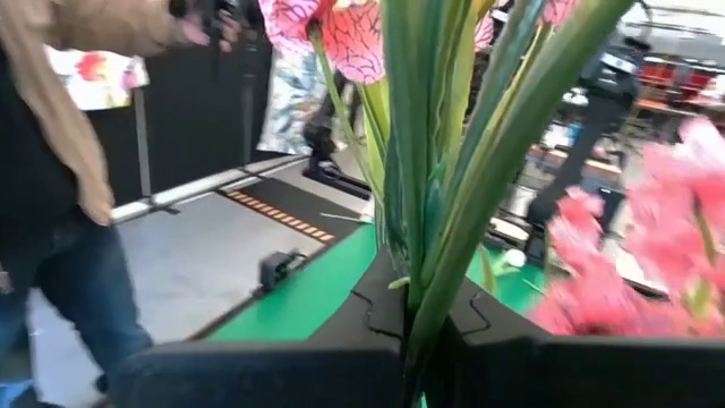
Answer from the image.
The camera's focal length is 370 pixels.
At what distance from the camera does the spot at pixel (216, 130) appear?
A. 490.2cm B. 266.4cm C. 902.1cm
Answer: B. 266.4cm
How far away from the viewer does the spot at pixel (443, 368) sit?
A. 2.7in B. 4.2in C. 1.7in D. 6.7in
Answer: A. 2.7in
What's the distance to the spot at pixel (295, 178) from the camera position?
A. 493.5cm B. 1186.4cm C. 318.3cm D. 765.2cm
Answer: C. 318.3cm
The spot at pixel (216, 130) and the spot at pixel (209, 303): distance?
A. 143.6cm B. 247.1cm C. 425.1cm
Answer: A. 143.6cm
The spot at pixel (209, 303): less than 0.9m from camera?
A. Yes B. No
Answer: B. No
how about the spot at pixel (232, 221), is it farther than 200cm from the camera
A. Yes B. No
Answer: A. Yes
